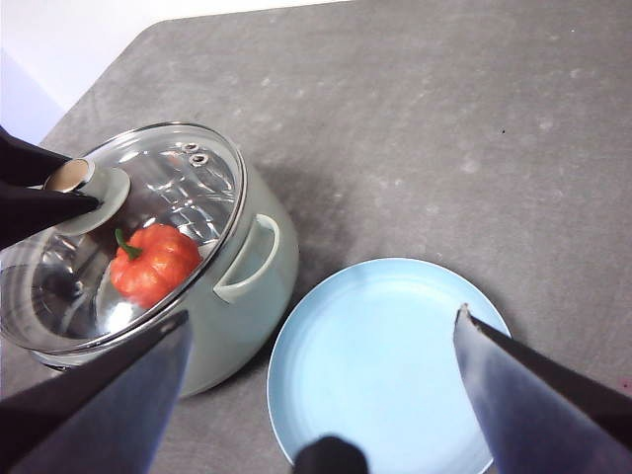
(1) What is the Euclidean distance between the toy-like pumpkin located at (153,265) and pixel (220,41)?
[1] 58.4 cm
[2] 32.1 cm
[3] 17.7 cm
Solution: [1] 58.4 cm
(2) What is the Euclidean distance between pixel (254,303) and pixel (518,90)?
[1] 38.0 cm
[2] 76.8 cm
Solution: [1] 38.0 cm
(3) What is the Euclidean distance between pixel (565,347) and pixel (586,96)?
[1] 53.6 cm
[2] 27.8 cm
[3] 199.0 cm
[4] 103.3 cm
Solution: [2] 27.8 cm
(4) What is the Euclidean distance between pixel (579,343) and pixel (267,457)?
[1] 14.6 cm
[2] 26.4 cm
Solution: [2] 26.4 cm
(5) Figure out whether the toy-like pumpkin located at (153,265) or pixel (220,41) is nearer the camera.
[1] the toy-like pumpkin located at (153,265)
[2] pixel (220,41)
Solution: [1] the toy-like pumpkin located at (153,265)
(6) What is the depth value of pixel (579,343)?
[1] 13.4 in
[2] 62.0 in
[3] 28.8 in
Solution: [1] 13.4 in
